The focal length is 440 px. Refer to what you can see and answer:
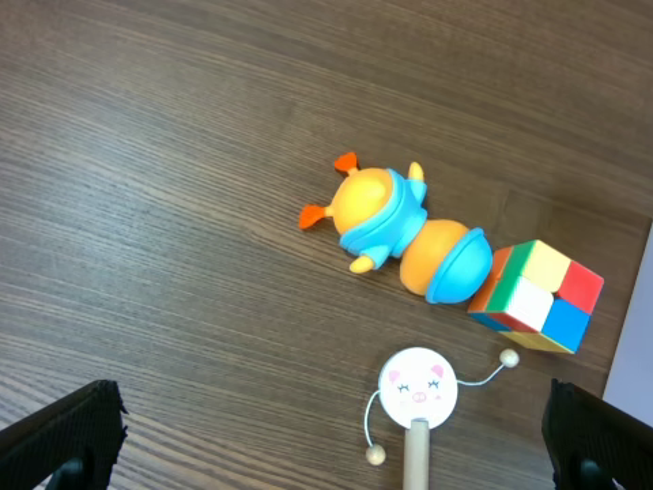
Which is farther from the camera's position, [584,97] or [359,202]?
[584,97]

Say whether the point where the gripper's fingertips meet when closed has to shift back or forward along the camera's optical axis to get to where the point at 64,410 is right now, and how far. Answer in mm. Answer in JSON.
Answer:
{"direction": "back", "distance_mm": 18}

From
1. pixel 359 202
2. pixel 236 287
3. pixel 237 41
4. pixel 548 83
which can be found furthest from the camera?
pixel 548 83

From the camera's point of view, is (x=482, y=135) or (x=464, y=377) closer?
(x=464, y=377)

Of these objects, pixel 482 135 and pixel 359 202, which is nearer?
pixel 359 202

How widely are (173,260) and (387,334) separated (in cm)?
14.4

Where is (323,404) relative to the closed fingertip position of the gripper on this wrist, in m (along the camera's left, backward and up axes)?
(0.003, -0.179, -0.066)

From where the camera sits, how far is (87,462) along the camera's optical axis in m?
0.084

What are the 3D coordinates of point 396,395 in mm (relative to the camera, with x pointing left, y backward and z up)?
(-43, -271, -93)

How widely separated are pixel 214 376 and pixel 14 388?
0.112 meters

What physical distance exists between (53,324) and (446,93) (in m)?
0.302

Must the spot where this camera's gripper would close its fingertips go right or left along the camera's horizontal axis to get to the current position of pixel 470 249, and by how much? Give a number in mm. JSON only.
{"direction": "right", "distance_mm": 81}

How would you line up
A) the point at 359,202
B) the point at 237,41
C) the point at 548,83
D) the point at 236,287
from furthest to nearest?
the point at 548,83 → the point at 237,41 → the point at 236,287 → the point at 359,202

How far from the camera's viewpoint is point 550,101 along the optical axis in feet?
1.089

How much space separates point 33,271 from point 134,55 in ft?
0.503

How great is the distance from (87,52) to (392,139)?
212mm

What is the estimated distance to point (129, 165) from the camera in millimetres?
284

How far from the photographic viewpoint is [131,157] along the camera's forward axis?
0.285 metres

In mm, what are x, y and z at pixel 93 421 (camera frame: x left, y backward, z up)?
(45, -85, -34)

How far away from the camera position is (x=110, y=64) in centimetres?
29.4

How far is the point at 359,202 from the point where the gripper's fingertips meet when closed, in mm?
170

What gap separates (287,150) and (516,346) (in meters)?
0.204

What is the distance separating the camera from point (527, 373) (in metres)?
0.294

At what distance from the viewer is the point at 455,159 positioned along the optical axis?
0.314 meters

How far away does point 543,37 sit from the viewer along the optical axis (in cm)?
34.1

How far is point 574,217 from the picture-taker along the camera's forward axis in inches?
12.54

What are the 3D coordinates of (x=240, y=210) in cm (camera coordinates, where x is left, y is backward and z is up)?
(5.6, -28.8, 2.3)
